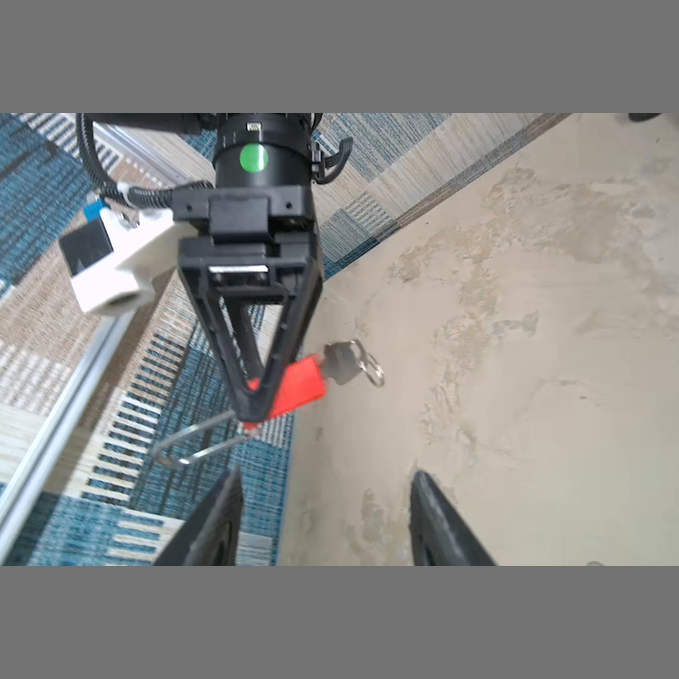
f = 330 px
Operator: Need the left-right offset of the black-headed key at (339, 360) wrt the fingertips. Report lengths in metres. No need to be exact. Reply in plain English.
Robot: It comes to 0.01 meters right.
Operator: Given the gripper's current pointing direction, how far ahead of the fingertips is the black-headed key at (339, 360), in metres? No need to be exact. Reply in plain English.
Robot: 0.09 meters in the pointing direction.
